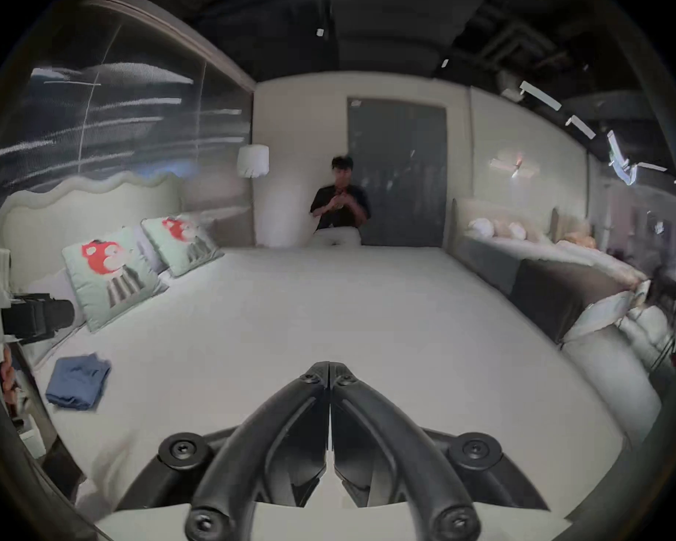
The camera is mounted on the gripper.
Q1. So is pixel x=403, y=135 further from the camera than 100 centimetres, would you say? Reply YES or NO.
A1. YES

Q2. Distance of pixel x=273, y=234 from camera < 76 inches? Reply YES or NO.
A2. NO

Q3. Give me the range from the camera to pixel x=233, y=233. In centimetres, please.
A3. Around 235.3 centimetres

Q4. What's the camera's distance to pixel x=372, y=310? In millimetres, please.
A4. Around 622 millimetres

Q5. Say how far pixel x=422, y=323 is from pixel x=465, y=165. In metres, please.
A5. Around 3.051 metres

